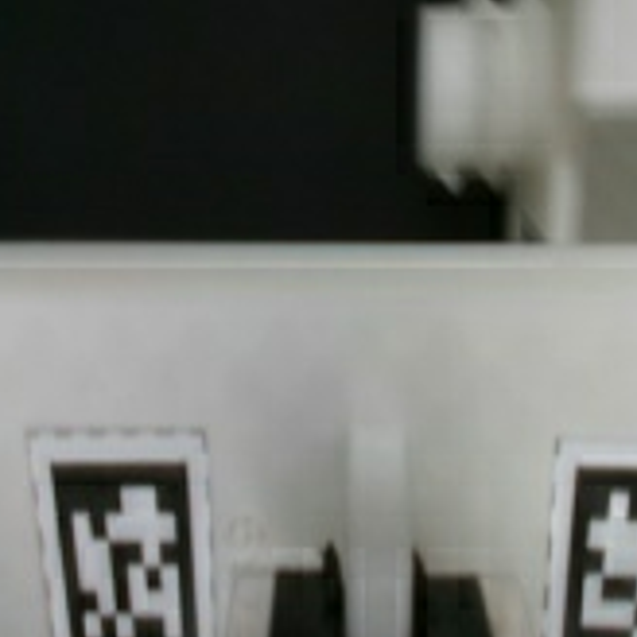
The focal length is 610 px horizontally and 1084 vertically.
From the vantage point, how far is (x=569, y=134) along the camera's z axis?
11.5cm

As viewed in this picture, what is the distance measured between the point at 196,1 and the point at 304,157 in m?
0.037

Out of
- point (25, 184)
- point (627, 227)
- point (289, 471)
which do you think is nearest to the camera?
point (289, 471)

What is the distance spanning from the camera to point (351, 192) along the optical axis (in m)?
0.167

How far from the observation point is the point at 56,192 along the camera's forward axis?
0.178m

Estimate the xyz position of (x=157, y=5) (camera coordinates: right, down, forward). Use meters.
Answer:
(-0.043, -0.047, 0.166)

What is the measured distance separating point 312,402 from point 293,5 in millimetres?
76

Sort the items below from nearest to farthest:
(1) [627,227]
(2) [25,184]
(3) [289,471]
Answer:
(3) [289,471] → (1) [627,227] → (2) [25,184]

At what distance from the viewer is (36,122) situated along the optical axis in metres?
0.175

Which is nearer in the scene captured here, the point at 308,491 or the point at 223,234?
the point at 308,491

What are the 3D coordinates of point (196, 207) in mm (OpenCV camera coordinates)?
(-34, -18, 173)

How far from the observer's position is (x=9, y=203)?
0.589 ft

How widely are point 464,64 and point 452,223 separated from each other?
46 mm

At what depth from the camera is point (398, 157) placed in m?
0.164

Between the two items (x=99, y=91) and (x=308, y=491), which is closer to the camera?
(x=308, y=491)

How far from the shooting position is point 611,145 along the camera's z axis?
155 mm

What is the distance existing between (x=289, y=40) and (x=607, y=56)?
8.5 centimetres

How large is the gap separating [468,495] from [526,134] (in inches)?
1.68

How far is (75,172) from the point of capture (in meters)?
0.176

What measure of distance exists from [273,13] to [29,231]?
80mm

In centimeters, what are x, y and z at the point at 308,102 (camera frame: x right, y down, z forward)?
(-0.3, -3.3, 16.5)

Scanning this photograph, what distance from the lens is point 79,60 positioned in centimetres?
17.1

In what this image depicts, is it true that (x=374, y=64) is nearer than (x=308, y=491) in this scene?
No
